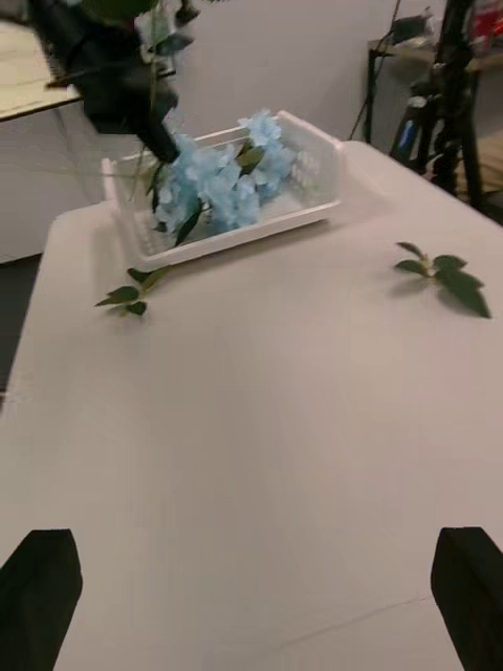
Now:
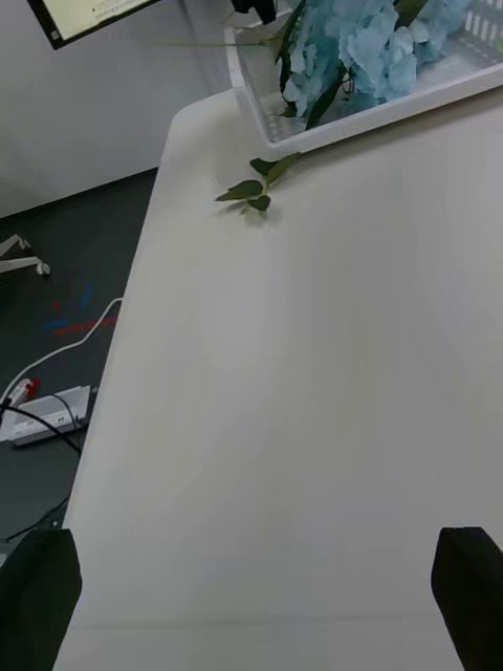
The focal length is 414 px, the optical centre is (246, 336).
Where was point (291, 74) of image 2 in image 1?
[161, 203]
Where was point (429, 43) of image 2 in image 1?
[267, 185]
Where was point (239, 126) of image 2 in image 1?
[117, 236]
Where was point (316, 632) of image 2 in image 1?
out of view
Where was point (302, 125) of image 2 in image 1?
[172, 241]
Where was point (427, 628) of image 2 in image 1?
[289, 659]
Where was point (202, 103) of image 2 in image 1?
[81, 213]
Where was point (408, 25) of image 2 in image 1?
[249, 173]
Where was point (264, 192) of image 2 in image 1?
[141, 297]
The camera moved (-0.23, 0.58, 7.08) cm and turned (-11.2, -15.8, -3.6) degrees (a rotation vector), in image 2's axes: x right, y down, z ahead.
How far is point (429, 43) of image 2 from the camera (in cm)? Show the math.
In image 1: (267, 185)
Lens distortion: too large to triangulate
Depth by eye ≈ 55.6 cm
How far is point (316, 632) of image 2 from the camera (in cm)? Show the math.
In image 1: out of view, so can't triangulate
Depth by eye ≈ 23.1 cm
